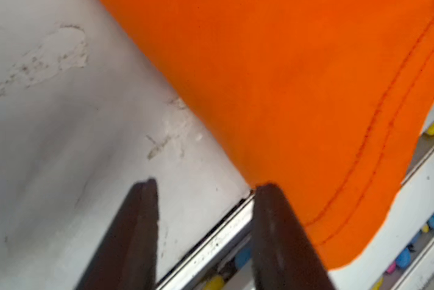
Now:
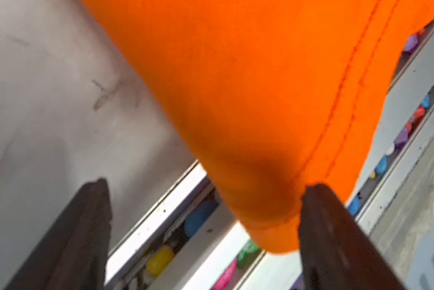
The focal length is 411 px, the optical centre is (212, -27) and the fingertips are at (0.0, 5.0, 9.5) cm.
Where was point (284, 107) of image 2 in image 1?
[312, 146]
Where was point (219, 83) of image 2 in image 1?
[255, 128]
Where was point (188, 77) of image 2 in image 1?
[231, 124]
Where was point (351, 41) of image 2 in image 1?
[381, 88]
